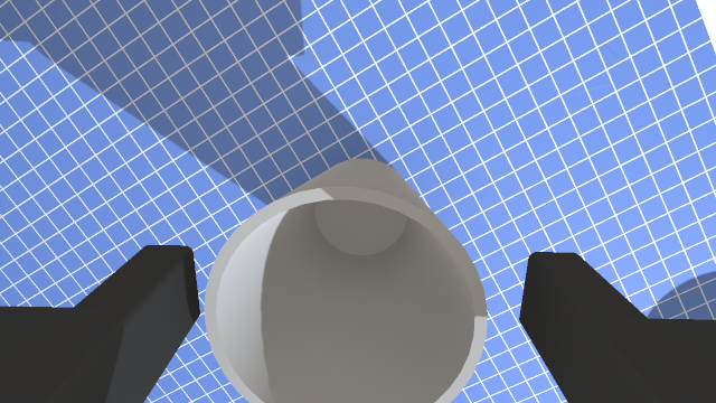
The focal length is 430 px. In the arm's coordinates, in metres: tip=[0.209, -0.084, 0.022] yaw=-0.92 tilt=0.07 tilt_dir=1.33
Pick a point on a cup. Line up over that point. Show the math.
Cup: at (346, 296)
Spot straight below the gripper: (368, 206)
Offset right in the picture ≈ -0.007 m
Offset up in the picture ≈ -0.027 m
Picture right, in the arm's axes = (cos(yaw), sin(yaw)) = (cos(-0.92), sin(-0.92)) = (0.606, -0.796)
Picture up, in the arm's axes = (-sin(yaw), cos(yaw)) = (0.796, 0.606)
Move = offset right × picture right + offset up × picture up = -0.007 × (0.606, -0.796) + (-0.027) × (0.796, 0.606) = (-0.026, -0.011) m
New position = tip + move = (0.209, -0.084) + (-0.026, -0.011) = (0.183, -0.095) m
Length of the move = √((-0.026)² + (-0.011)²) = 0.028 m
Lined up already (within 0.02 m)? 0.028 ≥ 0.02, so no
